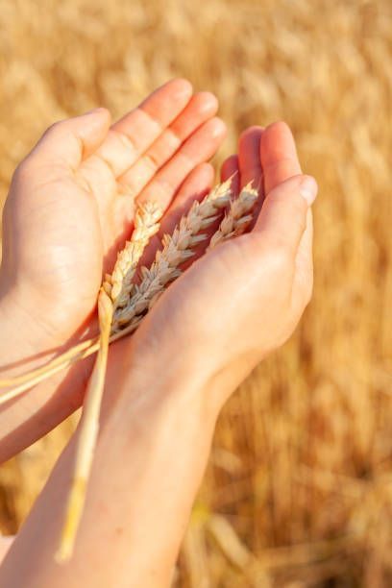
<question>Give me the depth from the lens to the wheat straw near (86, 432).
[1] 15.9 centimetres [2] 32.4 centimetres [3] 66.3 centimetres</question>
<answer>[3] 66.3 centimetres</answer>
